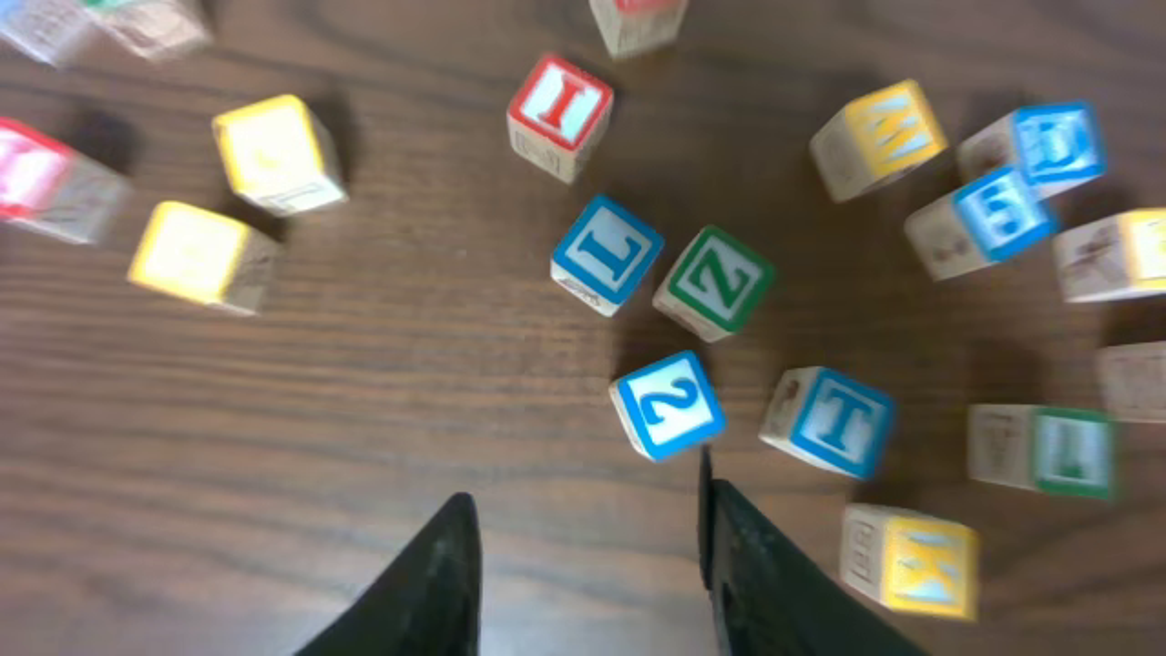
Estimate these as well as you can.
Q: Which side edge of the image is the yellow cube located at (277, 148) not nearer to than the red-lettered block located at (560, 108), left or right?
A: right
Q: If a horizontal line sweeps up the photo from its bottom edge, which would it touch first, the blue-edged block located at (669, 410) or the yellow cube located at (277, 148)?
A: the blue-edged block
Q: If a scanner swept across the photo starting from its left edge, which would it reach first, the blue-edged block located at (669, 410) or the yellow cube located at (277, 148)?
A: the yellow cube
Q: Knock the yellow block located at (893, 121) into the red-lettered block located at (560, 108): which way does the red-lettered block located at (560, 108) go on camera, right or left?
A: left
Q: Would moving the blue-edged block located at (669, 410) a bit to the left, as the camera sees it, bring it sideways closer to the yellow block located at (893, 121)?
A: no
